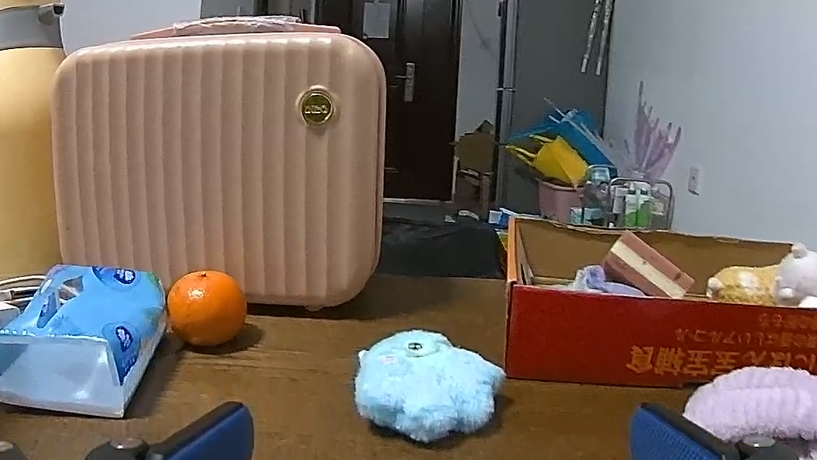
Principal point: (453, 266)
Using a camera-centered coordinate system with x right, y down, z forward, where is the blue plush toy, in mm? (-15, 70, 332)
Estimate where the tissue pack is relative to the camera in 3D, returning x, y, z in mm with axes x right, y down, z forward. (-216, 52, 301)
